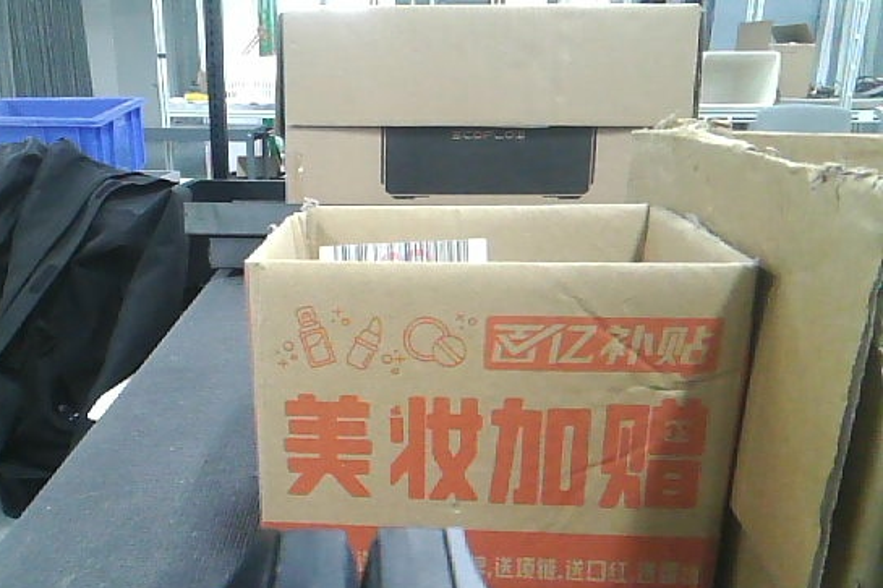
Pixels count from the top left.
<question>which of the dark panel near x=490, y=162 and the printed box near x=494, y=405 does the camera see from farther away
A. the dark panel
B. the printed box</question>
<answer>A. the dark panel</answer>
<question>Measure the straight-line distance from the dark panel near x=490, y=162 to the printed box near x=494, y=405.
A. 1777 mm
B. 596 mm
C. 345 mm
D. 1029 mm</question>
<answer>B. 596 mm</answer>
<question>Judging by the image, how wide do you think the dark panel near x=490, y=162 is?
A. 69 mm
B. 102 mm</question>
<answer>A. 69 mm</answer>
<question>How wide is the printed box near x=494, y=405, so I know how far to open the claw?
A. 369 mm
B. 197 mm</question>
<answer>B. 197 mm</answer>
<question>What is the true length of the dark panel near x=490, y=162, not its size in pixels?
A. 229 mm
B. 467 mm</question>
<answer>A. 229 mm</answer>
